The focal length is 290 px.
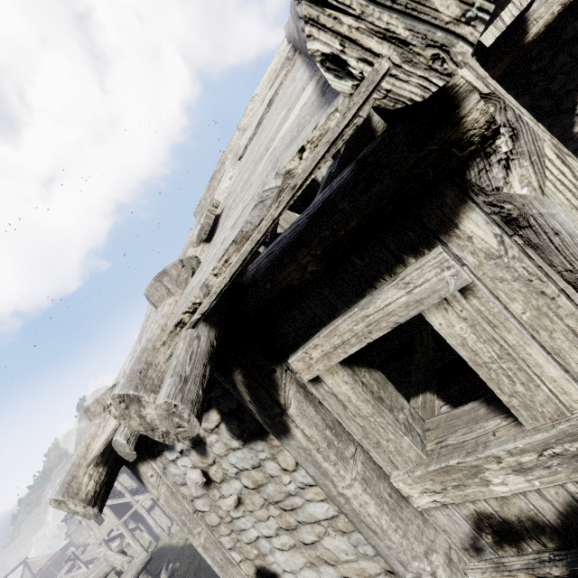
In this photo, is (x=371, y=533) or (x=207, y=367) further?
(x=371, y=533)

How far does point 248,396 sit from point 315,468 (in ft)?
2.49

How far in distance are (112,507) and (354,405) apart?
38014 millimetres

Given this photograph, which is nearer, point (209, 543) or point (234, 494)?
point (234, 494)

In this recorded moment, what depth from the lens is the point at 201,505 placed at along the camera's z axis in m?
3.54

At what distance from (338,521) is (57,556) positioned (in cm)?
6823

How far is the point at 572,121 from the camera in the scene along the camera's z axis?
448cm

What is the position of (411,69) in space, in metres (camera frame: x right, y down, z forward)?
(0.38, -0.68, 0.90)

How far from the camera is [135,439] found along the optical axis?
238cm

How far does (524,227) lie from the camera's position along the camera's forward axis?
55.1 inches

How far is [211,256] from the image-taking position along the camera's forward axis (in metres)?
1.73

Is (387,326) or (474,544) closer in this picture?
(387,326)

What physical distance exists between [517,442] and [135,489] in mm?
38037

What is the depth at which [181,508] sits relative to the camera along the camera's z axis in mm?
3584

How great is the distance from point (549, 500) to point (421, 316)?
4.48m

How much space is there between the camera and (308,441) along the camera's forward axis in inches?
87.4

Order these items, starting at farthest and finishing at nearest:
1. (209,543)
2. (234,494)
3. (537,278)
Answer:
1. (209,543)
2. (234,494)
3. (537,278)

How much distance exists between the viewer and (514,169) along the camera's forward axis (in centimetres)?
134

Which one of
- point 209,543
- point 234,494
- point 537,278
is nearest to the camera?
point 537,278

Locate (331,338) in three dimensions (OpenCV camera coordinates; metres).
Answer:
(0.30, 0.34, 2.01)

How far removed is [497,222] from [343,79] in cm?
109

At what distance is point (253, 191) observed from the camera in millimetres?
1524

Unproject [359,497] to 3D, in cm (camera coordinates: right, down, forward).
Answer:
(54, 159, 221)
